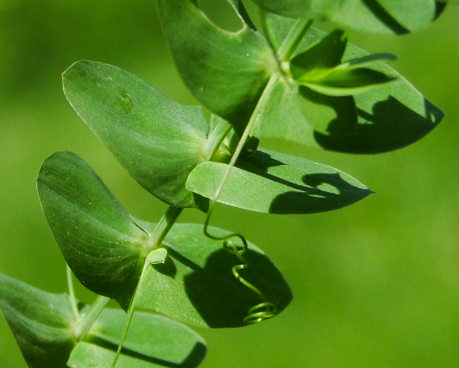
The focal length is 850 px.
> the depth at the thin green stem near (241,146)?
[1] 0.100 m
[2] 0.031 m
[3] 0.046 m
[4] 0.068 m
1
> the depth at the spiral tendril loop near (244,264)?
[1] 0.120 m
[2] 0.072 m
1
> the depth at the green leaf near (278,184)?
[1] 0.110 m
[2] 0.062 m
1
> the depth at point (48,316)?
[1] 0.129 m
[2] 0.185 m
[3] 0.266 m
1
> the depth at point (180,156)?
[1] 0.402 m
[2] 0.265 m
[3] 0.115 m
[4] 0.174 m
3
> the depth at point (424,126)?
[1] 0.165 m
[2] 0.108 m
2
